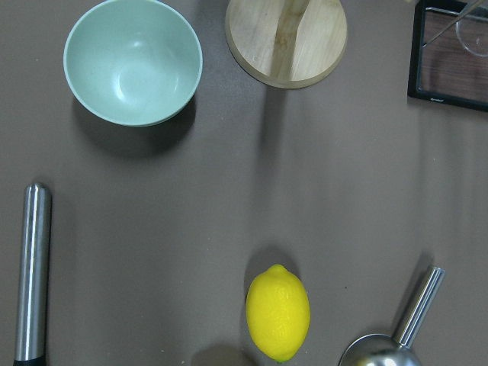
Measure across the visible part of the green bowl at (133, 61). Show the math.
Real span ~ 13.3 cm
Edges: (63, 63), (202, 63)
Apparent span = 202 - 63 = 139 px
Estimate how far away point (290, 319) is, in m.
0.328
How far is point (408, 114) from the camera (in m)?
0.435
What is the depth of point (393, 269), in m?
0.409
